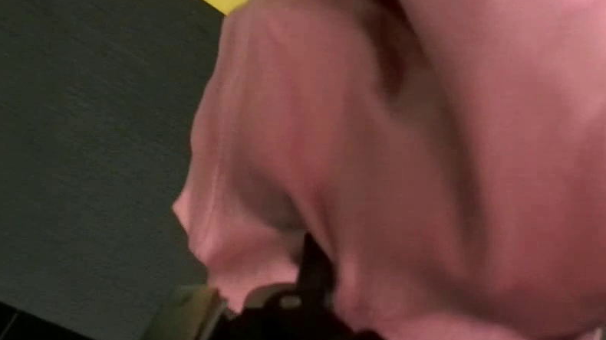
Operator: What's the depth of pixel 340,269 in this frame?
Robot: 0.16 m.
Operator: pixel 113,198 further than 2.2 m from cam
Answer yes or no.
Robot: No.
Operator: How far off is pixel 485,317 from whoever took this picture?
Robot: 0.15 m.
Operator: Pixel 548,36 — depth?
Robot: 0.13 m.
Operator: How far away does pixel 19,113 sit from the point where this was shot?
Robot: 1.46 m.
